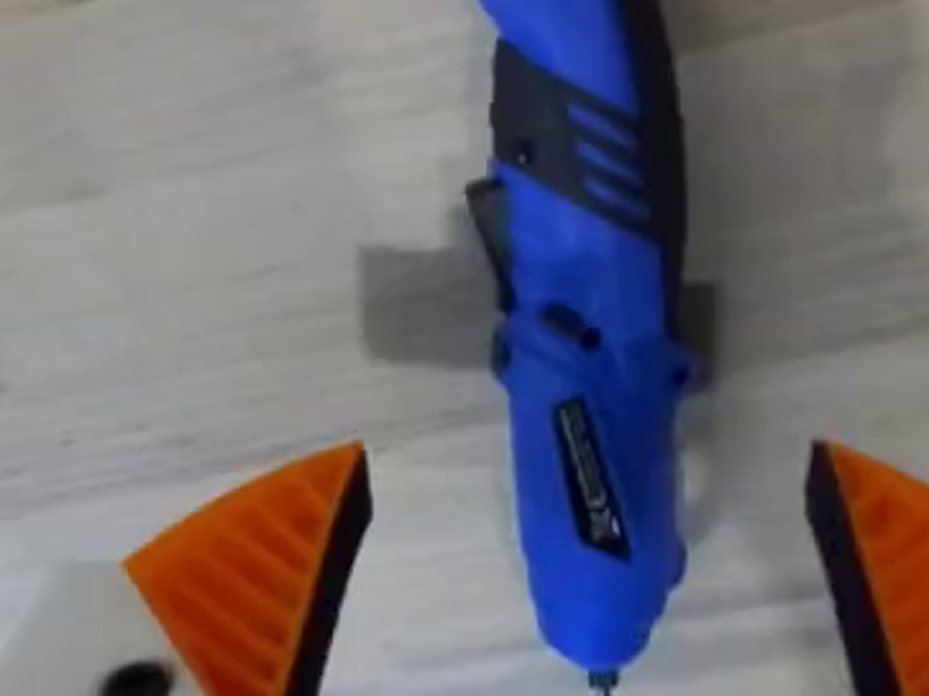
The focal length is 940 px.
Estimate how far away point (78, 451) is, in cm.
29.7
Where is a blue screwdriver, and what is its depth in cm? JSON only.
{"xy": [577, 200], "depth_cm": 22.5}
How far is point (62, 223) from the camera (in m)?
0.265
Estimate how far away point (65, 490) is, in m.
0.304
